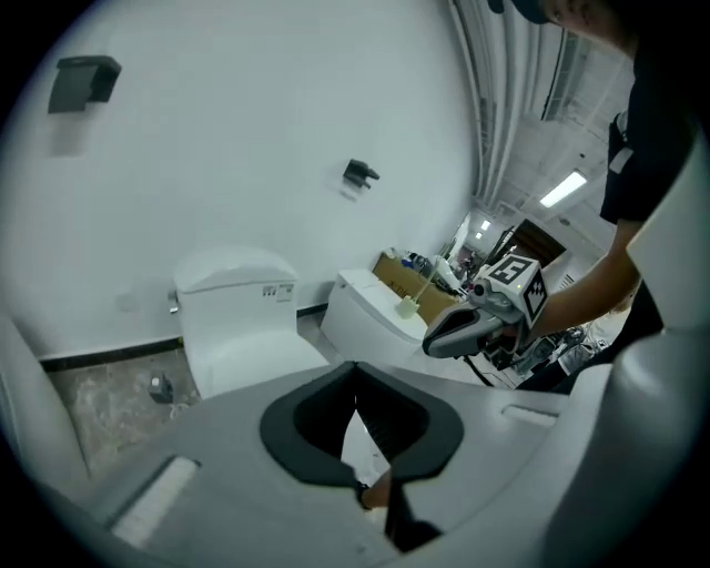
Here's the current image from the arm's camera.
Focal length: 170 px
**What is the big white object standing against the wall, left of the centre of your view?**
It is a white toilet.

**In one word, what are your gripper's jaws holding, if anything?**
Nothing

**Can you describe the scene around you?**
You are facing a pale wall with dark fixtures mounted on it and white bathroom fixtures standing below. On the right, a person in dark clothing holds a gripper device with black-and-white square markers on it. Behind them is a cluttered room with exposed ceiling pipes and bright lights.

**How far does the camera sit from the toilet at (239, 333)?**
18.1 inches

